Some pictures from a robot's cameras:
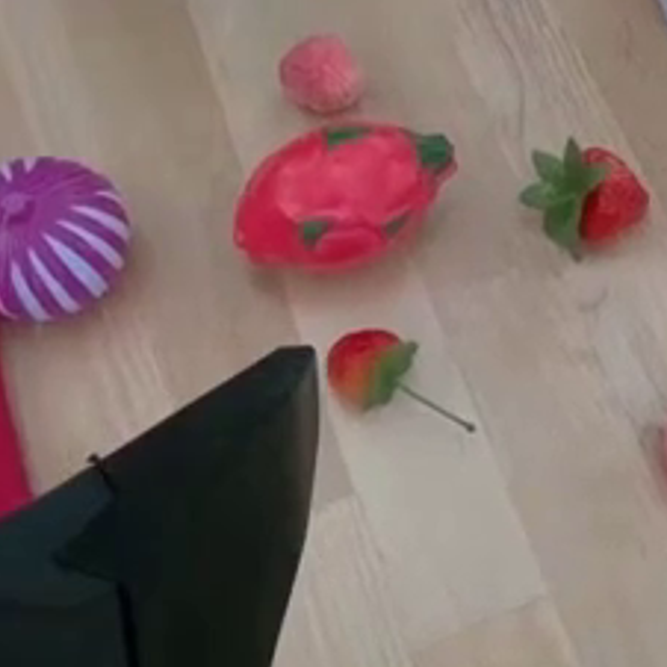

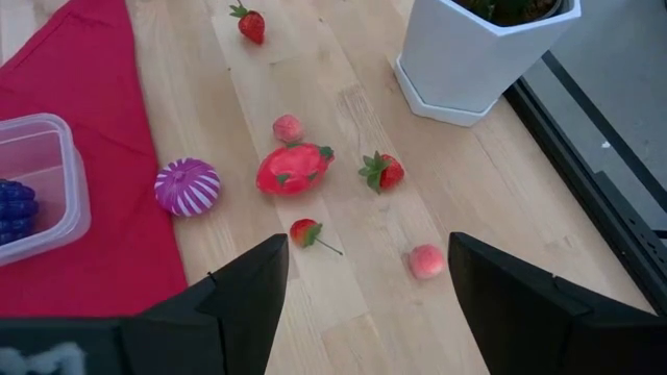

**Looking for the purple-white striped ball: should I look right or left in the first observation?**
left

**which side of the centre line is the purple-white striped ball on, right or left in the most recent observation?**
left

